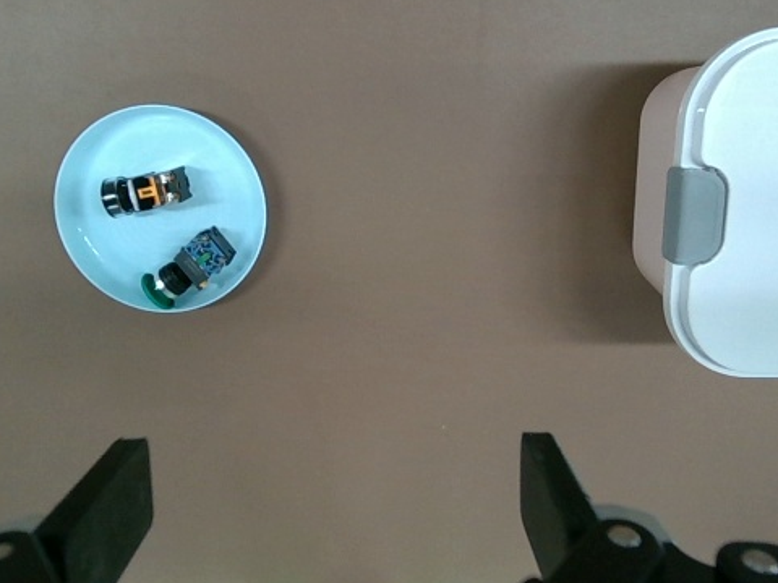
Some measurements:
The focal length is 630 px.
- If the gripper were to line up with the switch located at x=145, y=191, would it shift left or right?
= left
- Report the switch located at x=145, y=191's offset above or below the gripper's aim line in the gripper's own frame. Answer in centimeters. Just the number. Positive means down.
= -4.5
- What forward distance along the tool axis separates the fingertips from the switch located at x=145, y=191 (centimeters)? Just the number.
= 36.5
